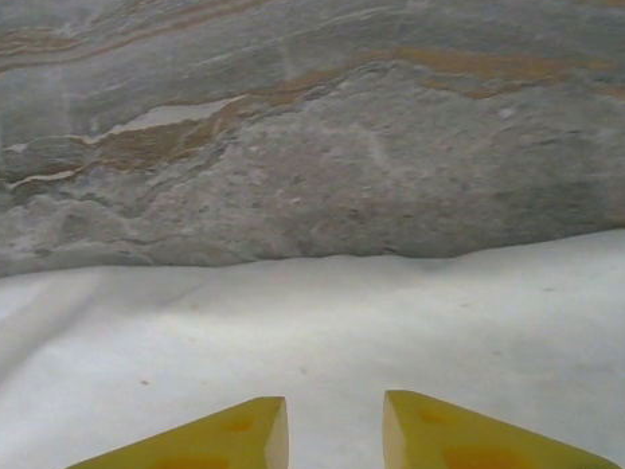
The distance from the camera to the spot at (448, 6) is 5.8 inches.
A straight line from the spot at (448, 6) to the spot at (363, 309) would be 3.7 inches long.
The spot at (313, 336) appears at a camera distance of 6.7 inches.
The spot at (411, 344) is at a depth of 6.3 inches.
The spot at (186, 18) has a depth from the camera of 7.1 inches.
By my estimate, the spot at (363, 309) is 6.3 inches from the camera.
The spot at (145, 217) lies at a distance from the spot at (411, 344) of about 4.2 inches.
